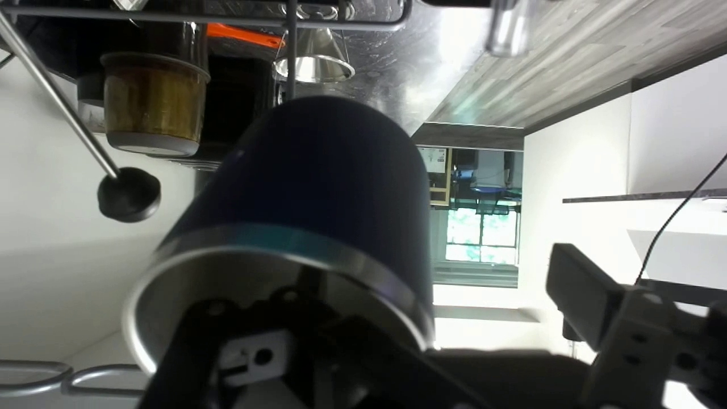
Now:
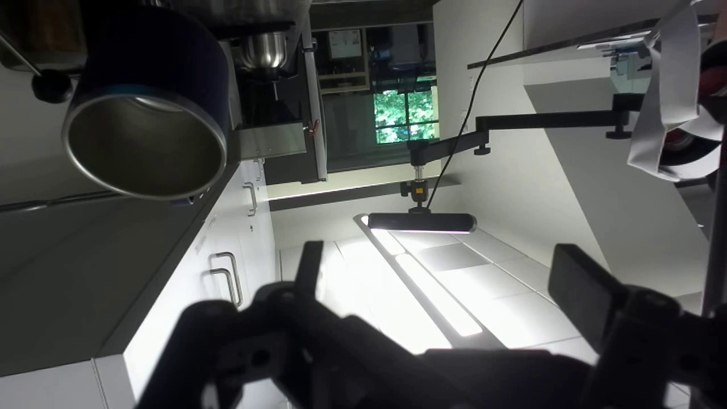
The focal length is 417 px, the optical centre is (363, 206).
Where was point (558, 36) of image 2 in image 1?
[669, 182]
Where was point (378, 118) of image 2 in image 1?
[450, 234]
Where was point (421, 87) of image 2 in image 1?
[499, 211]
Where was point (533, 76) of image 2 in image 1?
[638, 222]
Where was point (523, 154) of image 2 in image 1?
hidden
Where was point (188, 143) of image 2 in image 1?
hidden
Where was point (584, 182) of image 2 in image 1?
hidden
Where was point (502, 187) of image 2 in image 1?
hidden
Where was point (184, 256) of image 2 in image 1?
out of view
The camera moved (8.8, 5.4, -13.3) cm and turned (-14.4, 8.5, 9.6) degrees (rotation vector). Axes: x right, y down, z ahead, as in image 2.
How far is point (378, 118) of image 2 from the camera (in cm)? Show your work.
Match in image 1: (450, 234)
Lens distortion: small
Corrected for the turn = (450, 234) rotated by (14.4, -8.5, -9.6) degrees = (383, 119)
Disparity in x = 383 - 378 = 5 px, too small to triangulate
Depth: about 558.9 cm
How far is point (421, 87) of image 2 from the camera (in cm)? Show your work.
Match in image 1: (499, 211)
Lens distortion: small
Corrected for the turn = (499, 211) rotated by (14.4, -8.5, -9.6) degrees = (427, 88)
Disparity in x = 427 - 421 = 6 px, too small to triangulate
Depth: about 537.2 cm
